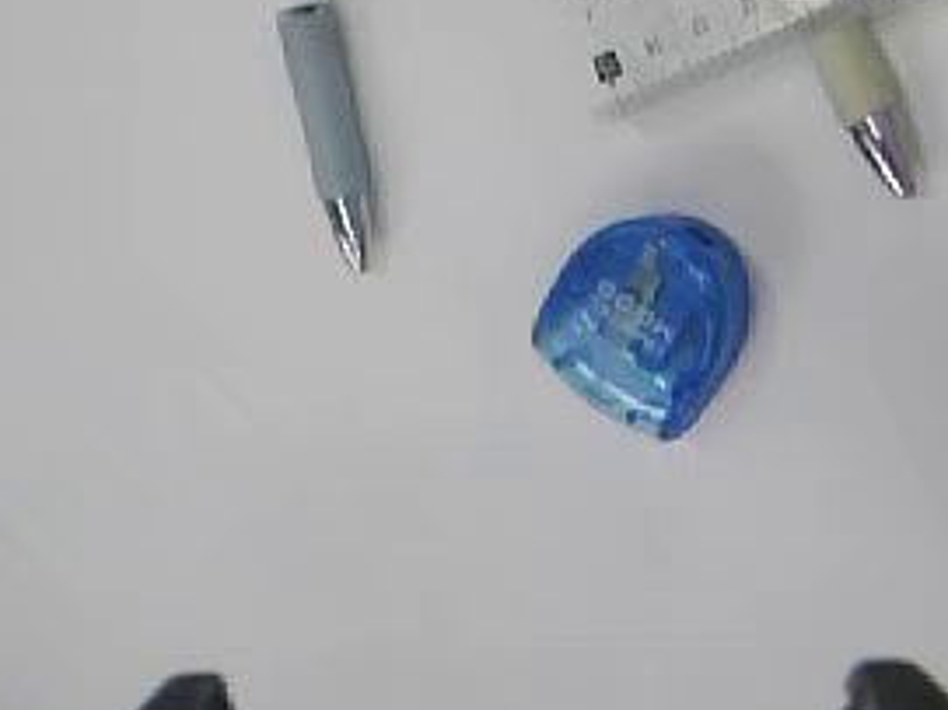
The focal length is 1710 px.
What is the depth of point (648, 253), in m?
0.326
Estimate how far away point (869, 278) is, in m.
0.325
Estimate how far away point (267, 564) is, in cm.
39.6
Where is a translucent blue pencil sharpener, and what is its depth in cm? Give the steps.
Location: (645, 316)
Edges: (597, 403), (704, 223)
Apparent size = sqrt((704 - 597)^2 + (403 - 223)^2) = 209 px
Real size ≈ 4.1 cm
Distance = focal length * real size / apparent size = 1710 * 4.1 / 209 = 33.5 cm
